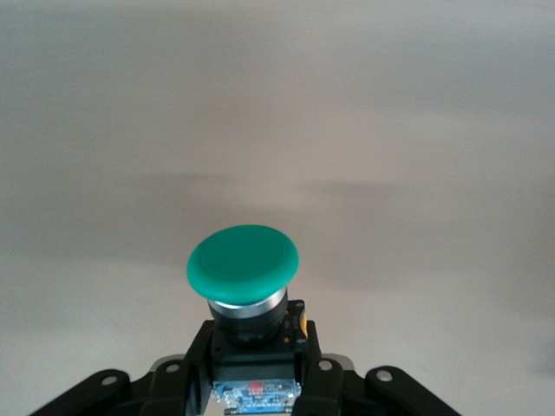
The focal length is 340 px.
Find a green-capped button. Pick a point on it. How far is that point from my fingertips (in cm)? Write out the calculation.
Where the fingertips would meet: pixel (259, 338), depth ≈ 16.4 cm
Green-capped button: pixel (244, 263), depth ≈ 11.4 cm
Ahead = object depth - fingertip depth = 11.4 - 16.4 = -5.0 cm
Right of the fingertips ≈ -0.2 cm
Down from the fingertips ≈ -4.5 cm
Total distance = √(ahead² + right² + down²) = √((-5.0)² + (-0.2)² + (-4.5)²) = 6.7 cm
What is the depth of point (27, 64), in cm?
16.2
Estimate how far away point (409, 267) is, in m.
0.226
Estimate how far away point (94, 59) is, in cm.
16.1
